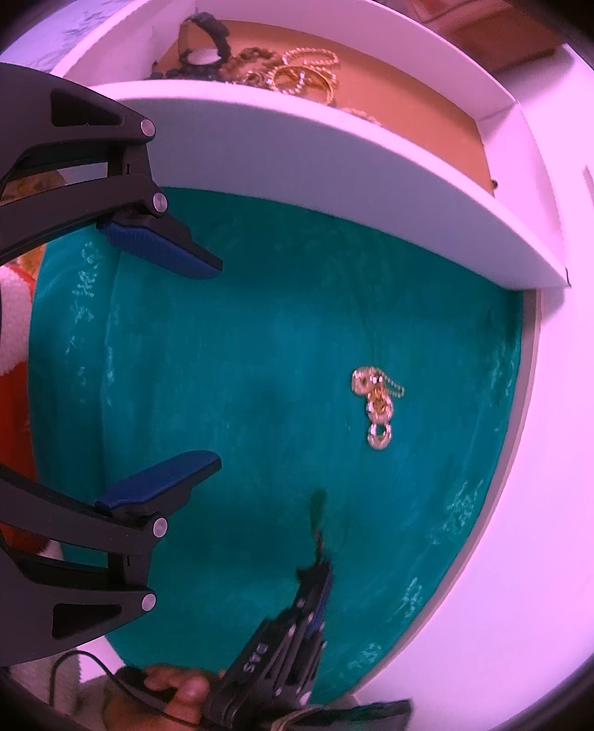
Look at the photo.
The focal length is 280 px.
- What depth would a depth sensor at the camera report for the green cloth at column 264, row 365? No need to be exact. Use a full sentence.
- The camera sees the green cloth at column 264, row 365 at a depth of 21 cm.
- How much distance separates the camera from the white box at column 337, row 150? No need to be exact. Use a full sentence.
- The camera is separated from the white box at column 337, row 150 by 12 cm.
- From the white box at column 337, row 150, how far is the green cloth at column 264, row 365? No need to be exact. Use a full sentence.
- The distance separating the white box at column 337, row 150 and the green cloth at column 264, row 365 is roughly 15 cm.
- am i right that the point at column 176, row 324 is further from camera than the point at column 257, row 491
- No
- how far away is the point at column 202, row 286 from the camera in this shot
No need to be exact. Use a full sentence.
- The picture puts the point at column 202, row 286 at a depth of 19 cm.
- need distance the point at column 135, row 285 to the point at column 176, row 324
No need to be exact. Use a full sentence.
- The direct distance between the point at column 135, row 285 and the point at column 176, row 324 works out to 4 cm.
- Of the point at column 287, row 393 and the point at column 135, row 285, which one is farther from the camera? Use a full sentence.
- Given the point at column 135, row 285 and the point at column 287, row 393, the farther one from the lens is the point at column 287, row 393.
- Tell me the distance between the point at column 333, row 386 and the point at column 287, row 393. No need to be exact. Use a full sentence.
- The Euclidean distance from the point at column 333, row 386 to the point at column 287, row 393 measures 4 cm.
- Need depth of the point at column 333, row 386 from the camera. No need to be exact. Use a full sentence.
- Looking through the camera, the point at column 333, row 386 is about 22 cm away.
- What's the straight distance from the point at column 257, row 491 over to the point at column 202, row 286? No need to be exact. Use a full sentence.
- The actual distance between the point at column 257, row 491 and the point at column 202, row 286 is close to 17 cm.
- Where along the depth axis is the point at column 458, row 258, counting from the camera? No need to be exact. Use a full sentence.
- The distance between the lens and the point at column 458, row 258 is 24 cm.
